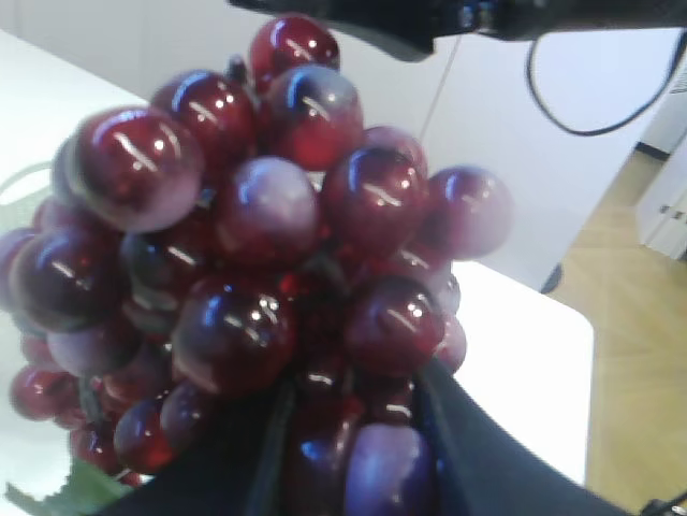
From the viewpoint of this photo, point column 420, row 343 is 3.5 inches away.
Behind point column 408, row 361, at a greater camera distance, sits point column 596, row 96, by 35.4 inches.
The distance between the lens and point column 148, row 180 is 3.2 inches.
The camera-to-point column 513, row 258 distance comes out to 48.6 inches.
